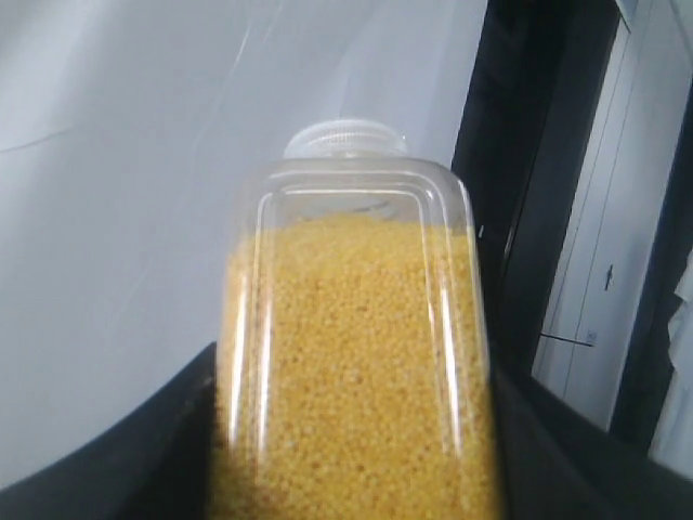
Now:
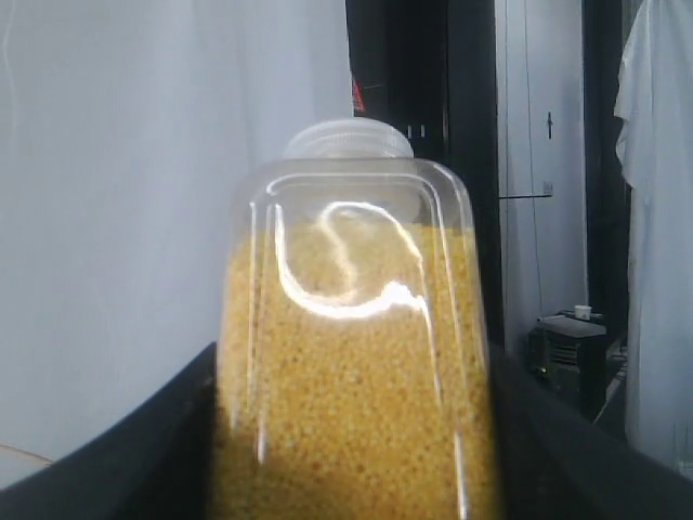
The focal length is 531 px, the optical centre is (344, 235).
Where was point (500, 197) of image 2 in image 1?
[542, 334]
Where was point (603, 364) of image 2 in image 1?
out of view
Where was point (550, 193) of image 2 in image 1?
[592, 343]
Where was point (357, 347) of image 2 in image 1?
moved
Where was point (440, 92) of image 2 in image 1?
[511, 216]
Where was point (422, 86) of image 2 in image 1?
[497, 205]
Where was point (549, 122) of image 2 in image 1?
[609, 275]
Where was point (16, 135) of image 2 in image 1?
[180, 204]
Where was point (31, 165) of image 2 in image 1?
[182, 228]
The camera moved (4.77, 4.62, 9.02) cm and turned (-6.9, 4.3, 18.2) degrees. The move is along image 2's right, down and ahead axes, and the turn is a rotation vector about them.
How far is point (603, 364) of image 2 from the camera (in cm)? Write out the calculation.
In image 1: out of view, so can't triangulate
Estimated depth ~ 242.6 cm
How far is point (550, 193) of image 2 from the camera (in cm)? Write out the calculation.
In image 1: (592, 343)
Lens distortion: small
Corrected for the turn = (592, 343) rotated by (6.9, -4.3, -18.2) degrees = (554, 203)
Shift in y = 203 - 193 = 10 px
Pixels from centre = 203 - 235 = -32 px
Depth = (focal length * move down - pixels from centre * move ahead) / shift = (531 * 4.62 - (-32) * 9.02) / 10 = (2453.22 - (-288.64)) / 10 = 2741.86 / 10 = 274.2 cm
